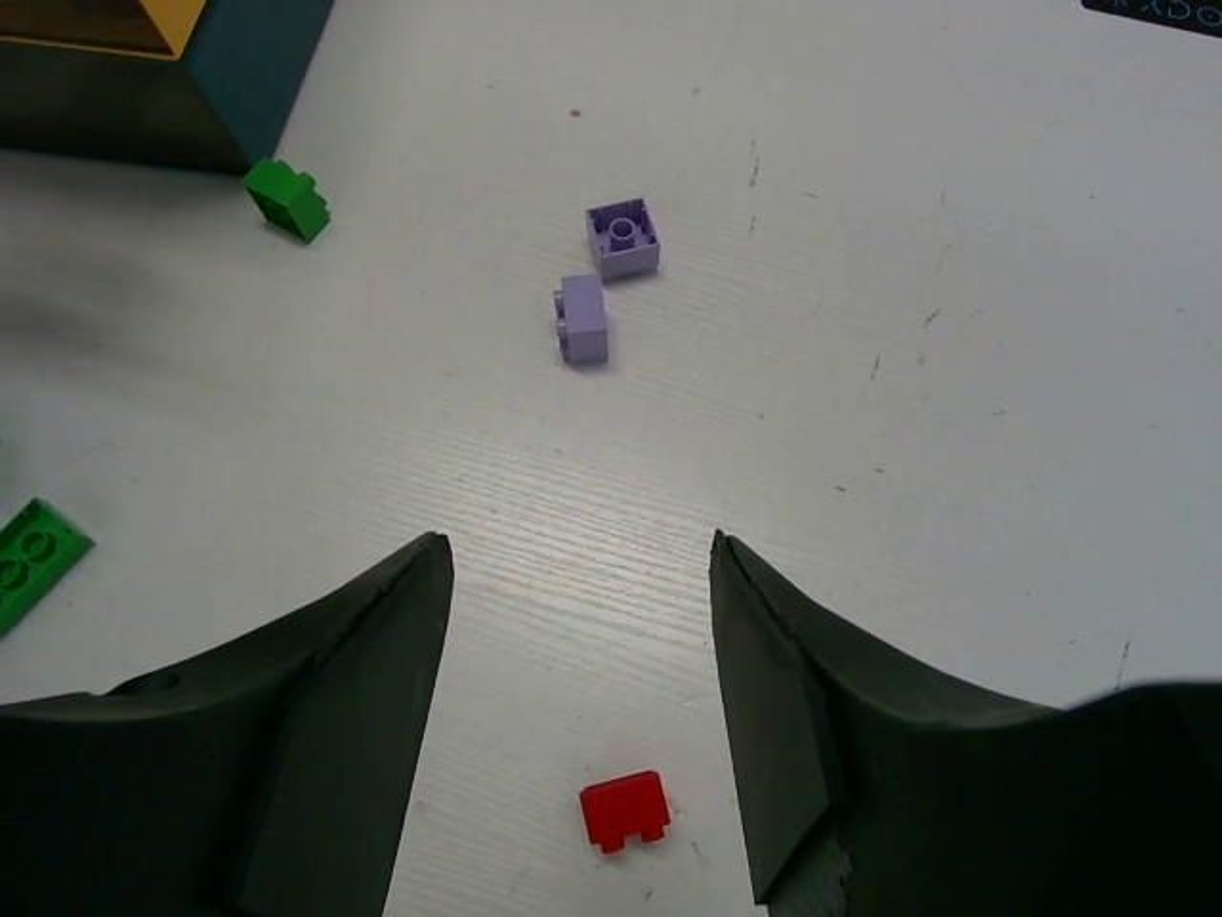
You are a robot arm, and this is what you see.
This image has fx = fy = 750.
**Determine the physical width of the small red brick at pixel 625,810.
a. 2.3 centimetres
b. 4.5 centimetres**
a

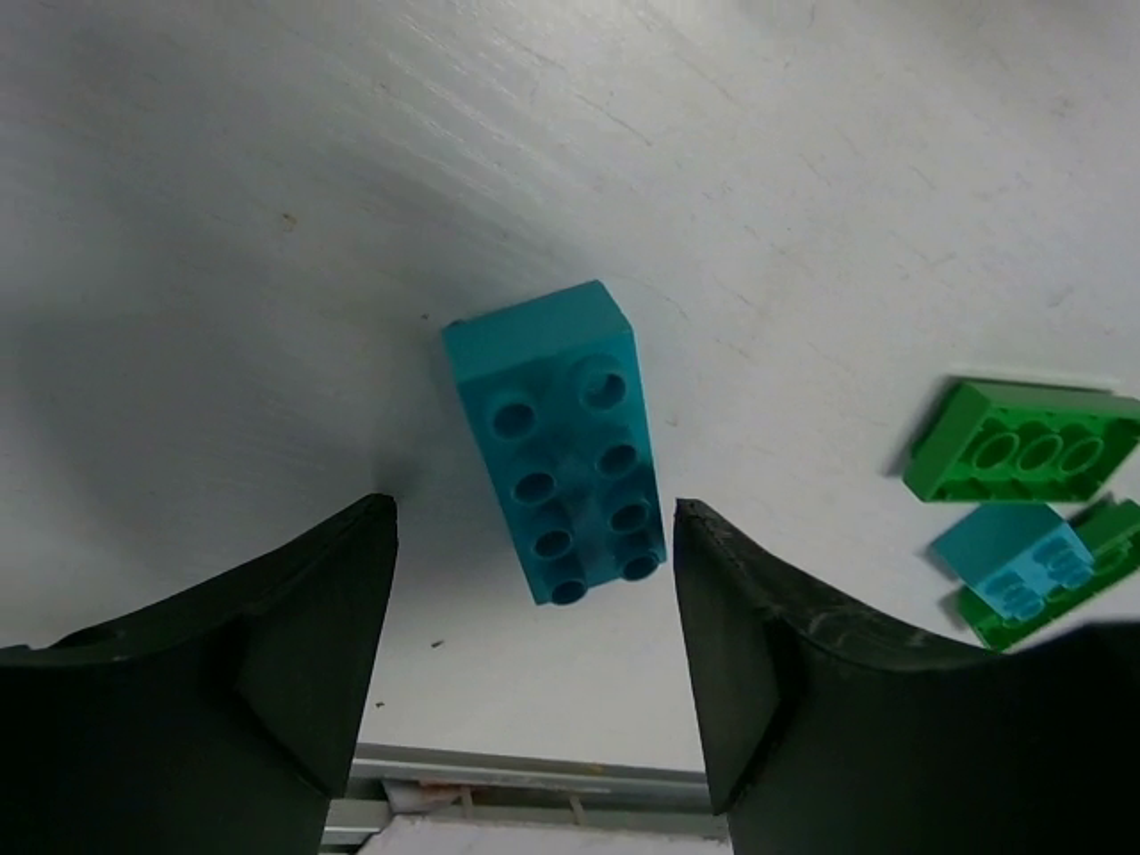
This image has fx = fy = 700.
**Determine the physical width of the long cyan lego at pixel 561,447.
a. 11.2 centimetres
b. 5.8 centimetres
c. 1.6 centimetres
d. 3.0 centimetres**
d

